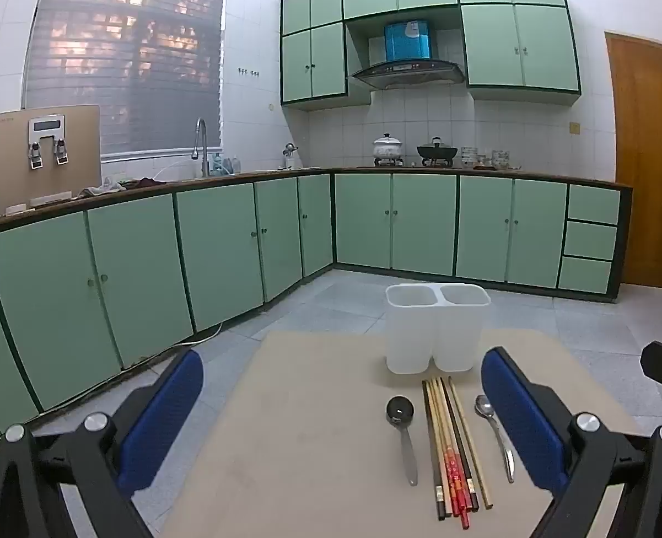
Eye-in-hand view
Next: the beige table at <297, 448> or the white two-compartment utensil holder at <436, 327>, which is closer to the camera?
the beige table
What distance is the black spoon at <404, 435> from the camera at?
1.2ft
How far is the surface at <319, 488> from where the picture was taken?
1.0ft
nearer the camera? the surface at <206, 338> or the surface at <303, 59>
the surface at <206, 338>
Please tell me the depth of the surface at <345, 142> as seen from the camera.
9.6ft
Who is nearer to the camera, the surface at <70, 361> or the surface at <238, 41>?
the surface at <70, 361>
